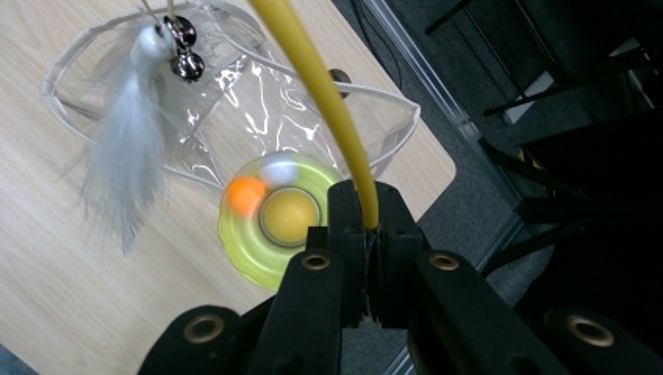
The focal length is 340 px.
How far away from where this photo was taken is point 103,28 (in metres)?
0.305

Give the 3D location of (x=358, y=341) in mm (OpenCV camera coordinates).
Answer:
(102, 563, 1235)

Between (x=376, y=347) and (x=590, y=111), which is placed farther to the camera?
(x=590, y=111)

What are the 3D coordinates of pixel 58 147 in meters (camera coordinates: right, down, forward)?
(-0.318, -0.046, 0.394)

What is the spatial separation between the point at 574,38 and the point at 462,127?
0.466m

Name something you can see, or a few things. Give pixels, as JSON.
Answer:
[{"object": "small silver bell", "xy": [183, 47]}, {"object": "thin yellow wand", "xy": [329, 94]}]

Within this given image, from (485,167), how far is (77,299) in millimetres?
1418

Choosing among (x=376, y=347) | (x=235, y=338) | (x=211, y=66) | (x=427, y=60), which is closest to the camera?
(x=235, y=338)

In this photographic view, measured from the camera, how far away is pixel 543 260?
4.890ft

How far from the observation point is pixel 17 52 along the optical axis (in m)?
0.387

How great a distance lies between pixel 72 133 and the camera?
0.400 meters

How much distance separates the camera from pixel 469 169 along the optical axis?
1397 mm

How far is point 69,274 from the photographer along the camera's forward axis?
1.275 feet

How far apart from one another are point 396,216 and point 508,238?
5.108 feet

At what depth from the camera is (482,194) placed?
1409 millimetres

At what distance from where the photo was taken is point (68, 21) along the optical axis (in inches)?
16.02

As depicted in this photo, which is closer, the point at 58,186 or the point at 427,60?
the point at 58,186

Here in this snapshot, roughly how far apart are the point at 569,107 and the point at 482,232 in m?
0.819
